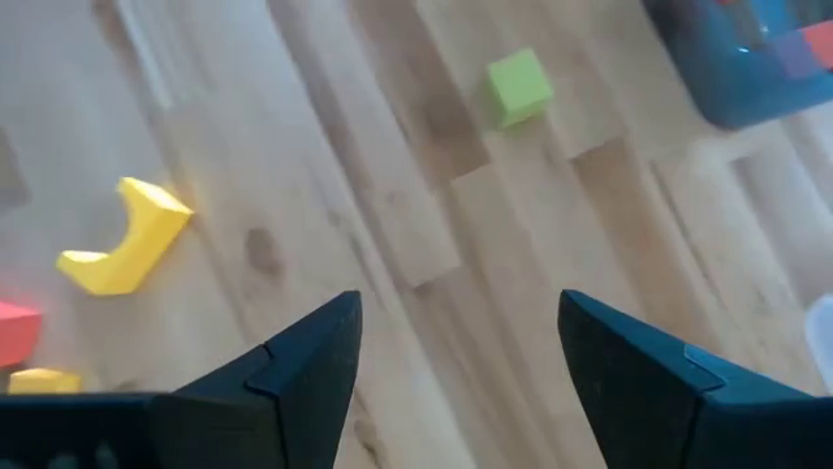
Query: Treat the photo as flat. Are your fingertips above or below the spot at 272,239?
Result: Below.
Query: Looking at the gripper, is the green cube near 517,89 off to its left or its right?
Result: Right.
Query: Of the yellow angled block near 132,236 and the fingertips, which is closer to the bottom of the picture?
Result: The fingertips.
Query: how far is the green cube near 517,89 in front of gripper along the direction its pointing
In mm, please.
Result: 159 millimetres.
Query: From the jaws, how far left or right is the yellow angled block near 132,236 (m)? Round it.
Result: 0.17 metres to the left.
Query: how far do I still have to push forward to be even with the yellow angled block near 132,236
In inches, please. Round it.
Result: 5 inches.
